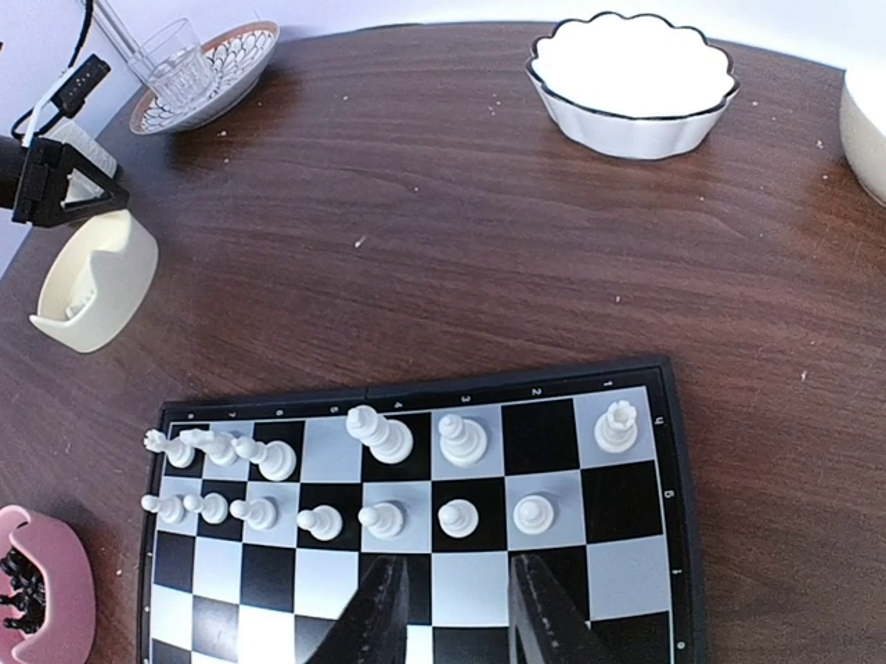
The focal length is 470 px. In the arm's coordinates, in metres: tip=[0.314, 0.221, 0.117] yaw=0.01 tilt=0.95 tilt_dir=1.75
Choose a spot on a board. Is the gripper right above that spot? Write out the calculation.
Board: pixel (238, 594)
Spot straight below the gripper: (510, 575)
Offset right in the picture: about -0.129 m
Offset up in the picture: about -0.016 m
Picture right, in the arm's axes = (cos(yaw), sin(yaw)) = (cos(0.01), sin(0.01)) = (1.000, 0.010)
Picture up, in the arm's axes = (-sin(yaw), cos(yaw)) = (-0.010, 1.000)
Move = offset right * picture right + offset up * picture up = -0.129 * (1.000, 0.010) + (-0.016) * (-0.010, 1.000) = (-0.129, -0.017) m
Goal = tip + move = (0.314, 0.221) + (-0.129, -0.017) = (0.185, 0.204) m
Distance to move = sqrt((-0.129)^2 + (-0.017)^2) = 0.130 m
Lined up (within 0.02 m)? 0.130 >= 0.02, so no
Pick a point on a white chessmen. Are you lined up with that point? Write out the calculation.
White chessmen: pixel (385, 436)
Spot straight below the gripper: (510, 575)
Offset right in the picture: about -0.044 m
Offset up in the picture: about 0.056 m
Picture right, in the arm's axes = (cos(yaw), sin(yaw)) = (cos(0.01), sin(0.01)) = (1.000, 0.010)
Picture up, in the arm's axes = (-sin(yaw), cos(yaw)) = (-0.010, 1.000)
Move = offset right * picture right + offset up * picture up = -0.044 * (1.000, 0.010) + 0.056 * (-0.010, 1.000) = (-0.045, 0.056) m
Goal = tip + move = (0.314, 0.221) + (-0.045, 0.056) = (0.269, 0.277) m
Distance to move = sqrt((-0.045)^2 + 0.056^2) = 0.072 m
Lined up (within 0.02 m)? 0.072 >= 0.02, so no
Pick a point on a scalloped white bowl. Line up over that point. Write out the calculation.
Scalloped white bowl: pixel (638, 86)
Spot straight below the gripper: (510, 575)
Offset right in the picture: about 0.121 m
Offset up in the picture: about 0.298 m
Picture right, in the arm's axes = (cos(yaw), sin(yaw)) = (cos(0.01), sin(0.01)) = (1.000, 0.010)
Picture up, in the arm's axes = (-sin(yaw), cos(yaw)) = (-0.010, 1.000)
Move = offset right * picture right + offset up * picture up = 0.121 * (1.000, 0.010) + 0.298 * (-0.010, 1.000) = (0.118, 0.299) m
Goal = tip + move = (0.314, 0.221) + (0.118, 0.299) = (0.432, 0.520) m
Distance to move = sqrt(0.118^2 + 0.299^2) = 0.321 m
Lined up before the move (within 0.02 m)? 0.321 >= 0.02, so no
